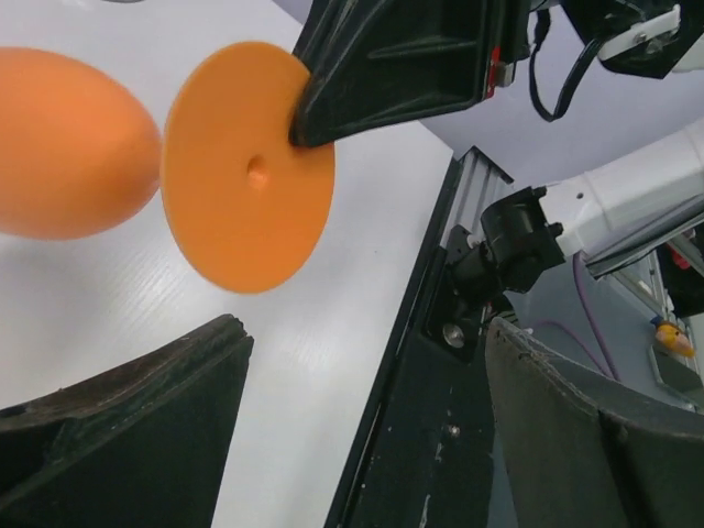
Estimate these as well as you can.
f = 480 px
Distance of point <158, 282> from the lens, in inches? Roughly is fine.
15 inches
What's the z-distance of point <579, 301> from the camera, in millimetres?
725 millimetres
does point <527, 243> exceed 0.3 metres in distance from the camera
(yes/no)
Yes
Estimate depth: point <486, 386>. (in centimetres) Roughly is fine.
52 centimetres
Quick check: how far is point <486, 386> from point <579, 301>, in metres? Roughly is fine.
0.30 metres
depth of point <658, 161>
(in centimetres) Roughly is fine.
41 centimetres
